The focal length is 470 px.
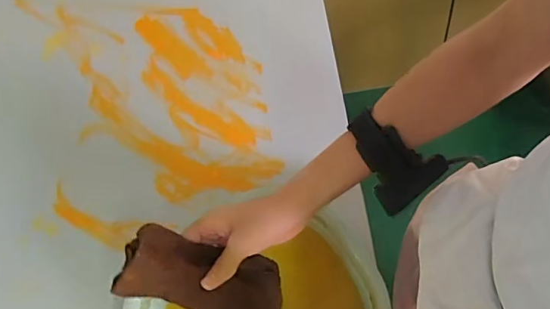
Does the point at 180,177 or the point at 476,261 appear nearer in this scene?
the point at 476,261

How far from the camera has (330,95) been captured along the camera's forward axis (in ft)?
2.088

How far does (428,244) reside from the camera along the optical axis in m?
0.393

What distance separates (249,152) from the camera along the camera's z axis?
2.133ft

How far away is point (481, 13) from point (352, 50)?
0.363 m

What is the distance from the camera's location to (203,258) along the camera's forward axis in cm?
43.8

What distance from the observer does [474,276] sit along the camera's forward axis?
1.171ft

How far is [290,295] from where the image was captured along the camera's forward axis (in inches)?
19.76

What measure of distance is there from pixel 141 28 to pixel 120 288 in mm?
482

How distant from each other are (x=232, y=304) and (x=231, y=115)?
1.006ft

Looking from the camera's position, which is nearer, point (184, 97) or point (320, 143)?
point (320, 143)

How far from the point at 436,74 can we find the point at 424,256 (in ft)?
0.529

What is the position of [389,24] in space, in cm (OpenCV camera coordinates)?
(29.9, -33.9, 117.0)

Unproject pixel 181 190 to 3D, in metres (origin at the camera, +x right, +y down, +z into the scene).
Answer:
(-0.117, 0.046, 0.644)

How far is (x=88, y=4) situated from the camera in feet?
2.678

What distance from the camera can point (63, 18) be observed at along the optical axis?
82.1 centimetres

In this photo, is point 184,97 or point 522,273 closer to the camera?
point 522,273

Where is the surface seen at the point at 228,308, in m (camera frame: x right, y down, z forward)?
(-0.039, 0.138, 0.437)

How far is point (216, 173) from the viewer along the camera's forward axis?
25.48 inches

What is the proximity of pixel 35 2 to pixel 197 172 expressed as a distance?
1.408 feet

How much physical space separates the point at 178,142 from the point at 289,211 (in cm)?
30.8

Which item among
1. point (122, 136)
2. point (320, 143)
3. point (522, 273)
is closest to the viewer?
point (522, 273)

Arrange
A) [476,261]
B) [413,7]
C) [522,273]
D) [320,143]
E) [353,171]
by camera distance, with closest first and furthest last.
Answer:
[522,273] < [476,261] < [353,171] < [320,143] < [413,7]
